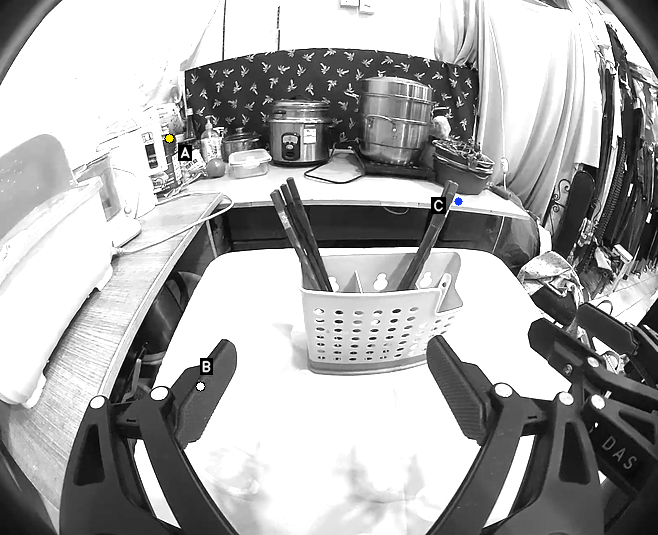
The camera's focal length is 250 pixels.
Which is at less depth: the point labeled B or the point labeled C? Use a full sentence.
Between the point labeled B and the point labeled C, the one more in the foreground is the point labeled B.
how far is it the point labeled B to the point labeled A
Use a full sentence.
From the point labeled B to the point labeled A it is 82.7 cm.
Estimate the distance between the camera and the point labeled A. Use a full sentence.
From where the picture was taken, the point labeled A is about 59.9 cm away.
